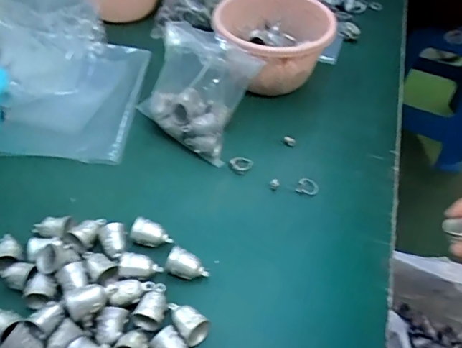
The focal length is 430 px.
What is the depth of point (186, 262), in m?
0.37
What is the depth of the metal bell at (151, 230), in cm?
39.9
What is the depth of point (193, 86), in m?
0.44
